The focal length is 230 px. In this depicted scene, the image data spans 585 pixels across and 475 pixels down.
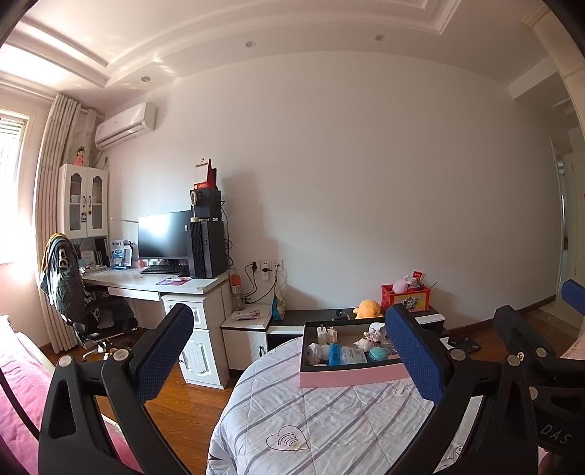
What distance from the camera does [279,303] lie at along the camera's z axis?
5.042 feet

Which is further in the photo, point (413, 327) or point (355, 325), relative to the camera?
point (355, 325)

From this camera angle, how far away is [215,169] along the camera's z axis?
157.2 cm

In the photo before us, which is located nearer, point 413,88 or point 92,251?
point 413,88

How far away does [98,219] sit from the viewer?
174.8 centimetres

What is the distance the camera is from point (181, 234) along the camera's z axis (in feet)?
5.261

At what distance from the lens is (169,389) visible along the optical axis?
1161 millimetres

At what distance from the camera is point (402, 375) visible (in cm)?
40.7

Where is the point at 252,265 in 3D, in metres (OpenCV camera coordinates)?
(-0.300, 0.210, 1.717)

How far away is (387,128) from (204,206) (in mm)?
1511

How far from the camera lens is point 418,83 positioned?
1539 millimetres

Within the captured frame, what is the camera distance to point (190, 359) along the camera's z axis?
1.241 meters

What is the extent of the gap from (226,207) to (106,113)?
2227mm

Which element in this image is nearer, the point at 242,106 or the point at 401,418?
the point at 401,418

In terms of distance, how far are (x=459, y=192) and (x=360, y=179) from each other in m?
0.910

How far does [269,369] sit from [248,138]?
1.663 m

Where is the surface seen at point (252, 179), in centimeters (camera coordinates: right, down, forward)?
(-30.6, -43.8, 170.5)

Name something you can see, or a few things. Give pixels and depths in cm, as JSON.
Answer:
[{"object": "striped white quilt", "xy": [331, 423], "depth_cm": 30.9}, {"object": "white charger", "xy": [322, 334], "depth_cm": 58.9}, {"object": "blue-and-white pack", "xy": [334, 354], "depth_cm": 48.7}, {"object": "pink box", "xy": [353, 378], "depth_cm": 41.7}, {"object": "white desk", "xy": [150, 282], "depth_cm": 132.0}, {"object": "teal ball", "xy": [378, 354], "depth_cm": 48.1}]
